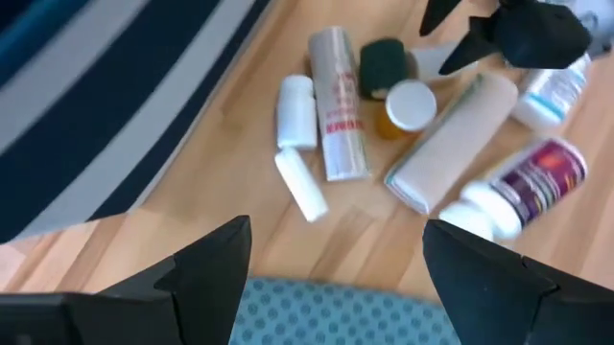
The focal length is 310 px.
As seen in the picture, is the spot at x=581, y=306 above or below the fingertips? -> below
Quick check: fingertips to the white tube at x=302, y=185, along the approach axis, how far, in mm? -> 195 mm
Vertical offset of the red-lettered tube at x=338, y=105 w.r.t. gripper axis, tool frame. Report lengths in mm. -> up by 15 mm
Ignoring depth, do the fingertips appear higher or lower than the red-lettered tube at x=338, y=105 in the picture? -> lower
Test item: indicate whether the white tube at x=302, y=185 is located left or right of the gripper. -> left
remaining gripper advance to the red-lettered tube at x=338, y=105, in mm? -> 214 mm
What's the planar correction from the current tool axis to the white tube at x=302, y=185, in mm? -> left by 18 mm, then down by 61 mm
